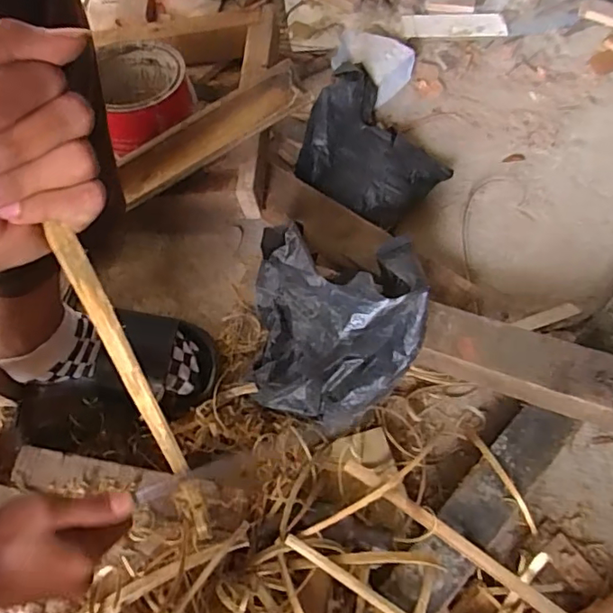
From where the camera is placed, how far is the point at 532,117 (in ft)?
2.890

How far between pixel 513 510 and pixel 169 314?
1.510ft

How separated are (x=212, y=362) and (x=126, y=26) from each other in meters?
0.617

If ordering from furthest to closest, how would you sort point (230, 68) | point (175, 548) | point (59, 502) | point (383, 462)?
point (230, 68) → point (383, 462) → point (175, 548) → point (59, 502)

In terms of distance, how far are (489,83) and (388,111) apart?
0.599ft

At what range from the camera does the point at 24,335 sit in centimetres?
56.5

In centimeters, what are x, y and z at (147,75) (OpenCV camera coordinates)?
(-24.3, -35.1, 77.5)

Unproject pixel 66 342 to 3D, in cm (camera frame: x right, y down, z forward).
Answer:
(-26.8, 3.7, 58.0)

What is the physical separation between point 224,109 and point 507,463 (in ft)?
1.741

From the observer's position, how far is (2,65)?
195 mm

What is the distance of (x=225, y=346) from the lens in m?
0.689

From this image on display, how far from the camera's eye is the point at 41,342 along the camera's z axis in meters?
0.568

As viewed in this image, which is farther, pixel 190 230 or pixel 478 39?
pixel 478 39

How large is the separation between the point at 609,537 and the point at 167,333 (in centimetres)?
53.1

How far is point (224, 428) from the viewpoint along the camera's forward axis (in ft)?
2.025

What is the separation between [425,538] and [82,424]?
0.399 meters

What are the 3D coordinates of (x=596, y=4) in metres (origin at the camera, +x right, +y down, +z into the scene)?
(0.514, -0.548, 0.980)

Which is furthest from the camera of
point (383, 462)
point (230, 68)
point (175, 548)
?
point (230, 68)

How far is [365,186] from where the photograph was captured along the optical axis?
2.500 feet

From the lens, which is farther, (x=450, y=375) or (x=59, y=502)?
(x=450, y=375)

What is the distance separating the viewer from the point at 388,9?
97.9 cm

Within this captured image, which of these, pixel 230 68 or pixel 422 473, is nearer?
pixel 422 473

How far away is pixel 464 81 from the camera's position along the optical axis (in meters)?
0.911
